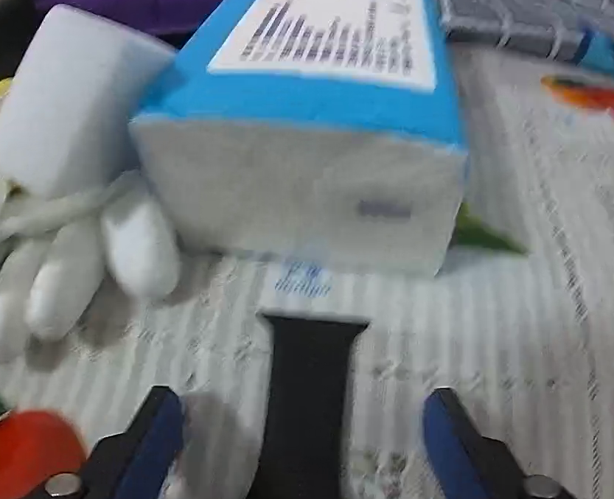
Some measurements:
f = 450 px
Query: distance camera the point at (x=184, y=402)
A: 12.0 centimetres B: 25.3 centimetres
Result: A
Query: Please tell me the depth of the blue tissue pack at (x=322, y=102) as seen from the camera.
A: 1.3 centimetres B: 5.4 centimetres C: 2.7 centimetres D: 10.9 centimetres
Result: D
Query: What's the z-distance of the point at (x=517, y=341) from the camera?
A: 13.0 centimetres B: 8.6 centimetres C: 3.8 centimetres D: 5.7 centimetres
Result: A
Query: Straight-line distance, the blue tissue pack at (x=322, y=102) to the point at (x=517, y=341)?
A: 9.3 centimetres B: 4.0 centimetres C: 6.1 centimetres
Result: A
Query: Report the depth difference of the point at (x=576, y=159) with respect to the point at (x=487, y=399).
A: 7.0 centimetres B: 13.2 centimetres
Result: A
Query: How far does the point at (x=486, y=216) sit from the white sponge at (x=71, y=102)?
A: 21.4 centimetres B: 10.0 centimetres C: 14.6 centimetres
Result: C
Query: The white sponge at (x=71, y=102): less than 6.2 centimetres from camera?
A: Yes B: No
Result: B
Query: Between the point at (x=487, y=399) and the point at (x=190, y=171), how far is it?
A: 10.6 centimetres B: 21.4 centimetres
Result: A
